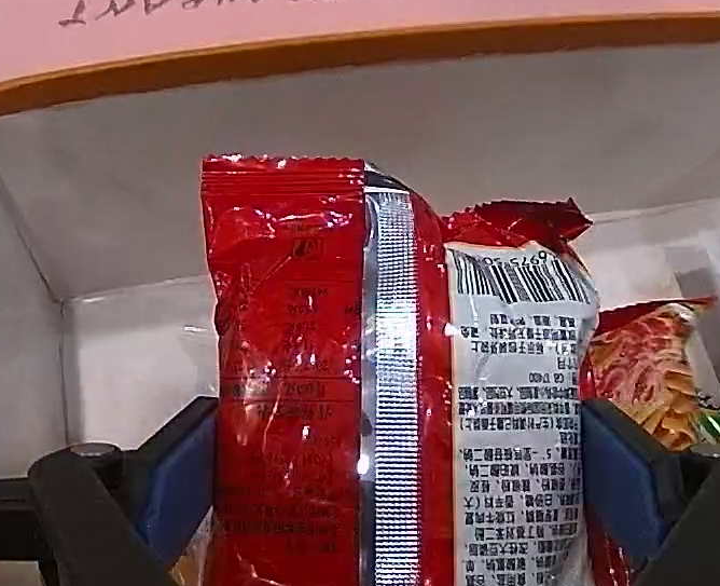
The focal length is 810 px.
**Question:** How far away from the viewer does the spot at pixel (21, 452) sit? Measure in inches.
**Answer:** 7.7

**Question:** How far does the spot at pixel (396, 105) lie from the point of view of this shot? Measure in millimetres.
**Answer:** 221

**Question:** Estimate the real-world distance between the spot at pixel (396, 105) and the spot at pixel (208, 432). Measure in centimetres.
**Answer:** 12.1

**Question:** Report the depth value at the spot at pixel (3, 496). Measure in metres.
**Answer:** 0.093

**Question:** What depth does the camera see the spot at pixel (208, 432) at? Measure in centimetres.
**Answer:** 13.3

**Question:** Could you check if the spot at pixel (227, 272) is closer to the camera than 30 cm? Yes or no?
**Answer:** yes

